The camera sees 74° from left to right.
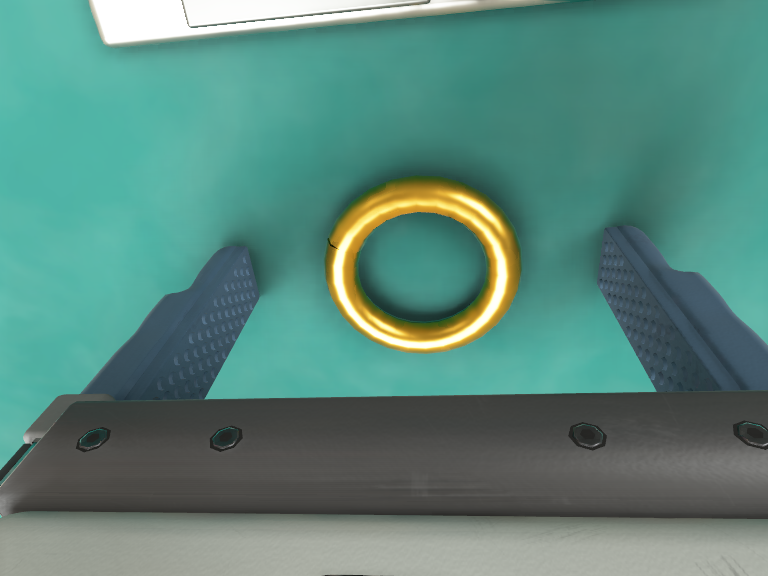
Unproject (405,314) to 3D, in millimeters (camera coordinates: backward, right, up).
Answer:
(-174, 7, -9)

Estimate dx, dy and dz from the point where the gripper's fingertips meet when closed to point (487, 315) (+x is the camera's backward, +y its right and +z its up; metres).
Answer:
(0.004, 0.021, -0.016)

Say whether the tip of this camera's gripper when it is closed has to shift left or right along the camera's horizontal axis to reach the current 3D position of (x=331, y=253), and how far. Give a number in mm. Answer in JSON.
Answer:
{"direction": "left", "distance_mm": 27}

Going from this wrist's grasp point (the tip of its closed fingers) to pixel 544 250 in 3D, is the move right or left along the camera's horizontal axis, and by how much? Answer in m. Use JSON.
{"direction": "right", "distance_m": 0.038}

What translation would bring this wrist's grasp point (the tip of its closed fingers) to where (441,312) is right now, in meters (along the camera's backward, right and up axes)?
(-0.009, 0.008, -0.016)

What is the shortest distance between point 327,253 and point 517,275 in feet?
0.189

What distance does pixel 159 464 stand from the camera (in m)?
0.071

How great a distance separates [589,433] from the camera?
6.8 cm

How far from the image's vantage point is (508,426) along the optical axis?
7.1cm

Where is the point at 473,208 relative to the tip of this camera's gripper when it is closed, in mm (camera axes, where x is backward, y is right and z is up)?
(21, 13, 15)

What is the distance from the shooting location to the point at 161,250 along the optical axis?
168 mm

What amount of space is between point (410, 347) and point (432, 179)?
2.22 inches

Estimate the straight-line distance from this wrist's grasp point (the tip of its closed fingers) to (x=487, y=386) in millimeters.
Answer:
57

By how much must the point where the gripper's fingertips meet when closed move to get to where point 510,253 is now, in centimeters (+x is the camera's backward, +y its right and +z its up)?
(1.5, 2.5, 0.2)

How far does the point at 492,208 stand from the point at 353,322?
0.187 ft

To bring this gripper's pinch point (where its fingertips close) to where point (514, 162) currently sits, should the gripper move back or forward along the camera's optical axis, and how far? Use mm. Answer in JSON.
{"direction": "back", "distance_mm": 19}

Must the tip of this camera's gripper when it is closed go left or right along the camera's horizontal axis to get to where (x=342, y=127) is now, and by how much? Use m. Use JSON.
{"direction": "left", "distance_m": 0.023}

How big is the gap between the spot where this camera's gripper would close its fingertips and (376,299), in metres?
0.020

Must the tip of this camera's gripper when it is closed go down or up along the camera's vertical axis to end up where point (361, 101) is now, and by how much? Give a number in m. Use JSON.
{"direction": "up", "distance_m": 0.044}

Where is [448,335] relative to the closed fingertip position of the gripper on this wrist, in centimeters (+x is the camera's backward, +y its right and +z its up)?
(-0.2, 0.9, -2.3)
